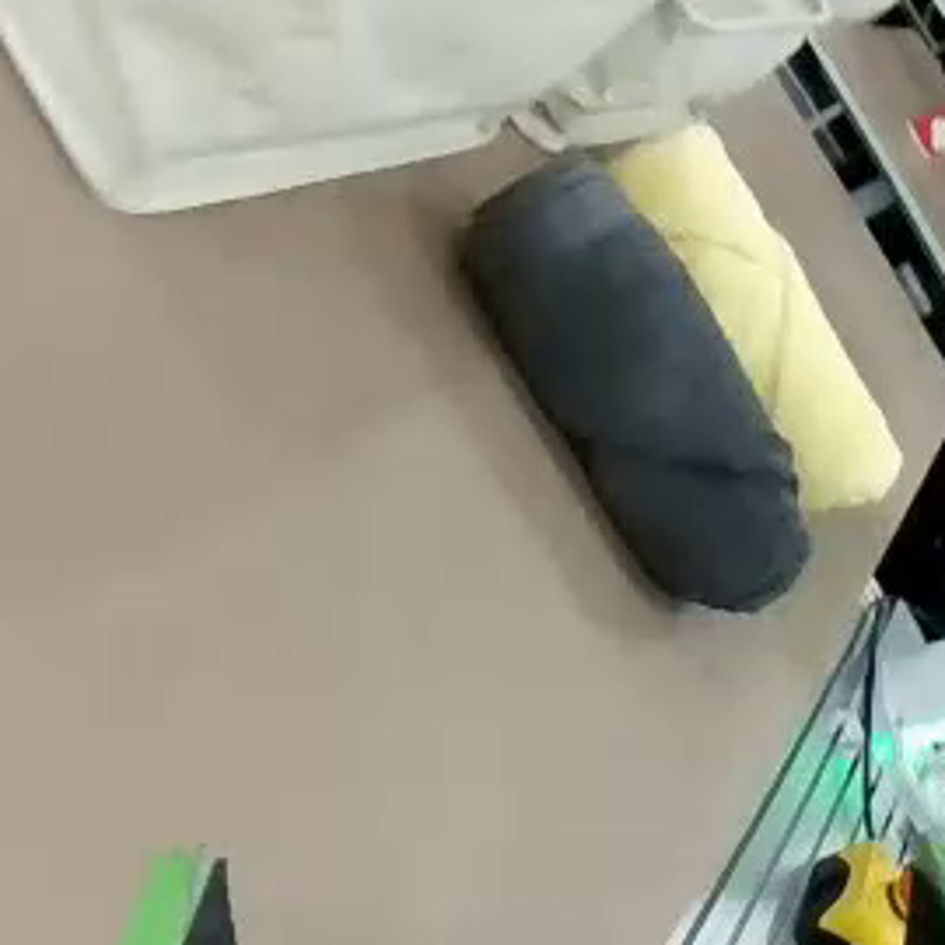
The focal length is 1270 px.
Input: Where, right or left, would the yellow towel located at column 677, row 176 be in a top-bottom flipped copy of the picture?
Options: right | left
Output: right
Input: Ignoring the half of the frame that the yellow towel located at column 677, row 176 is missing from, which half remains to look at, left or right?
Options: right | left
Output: right
